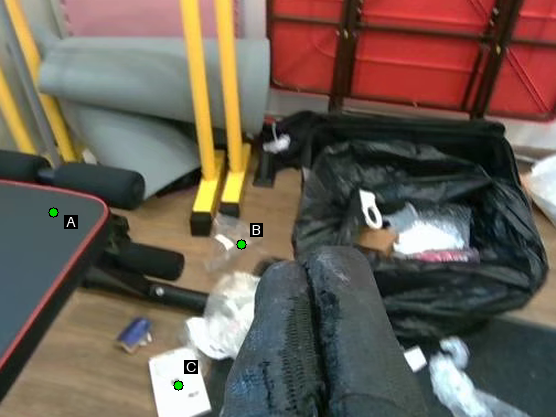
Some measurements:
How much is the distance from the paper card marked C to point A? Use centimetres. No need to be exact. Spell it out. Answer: Forty-seven centimetres
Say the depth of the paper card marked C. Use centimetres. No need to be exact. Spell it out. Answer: Eighty-nine centimetres
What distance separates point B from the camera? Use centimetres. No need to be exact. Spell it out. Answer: One hundred seventeen centimetres
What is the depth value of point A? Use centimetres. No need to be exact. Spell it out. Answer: Fifty-nine centimetres
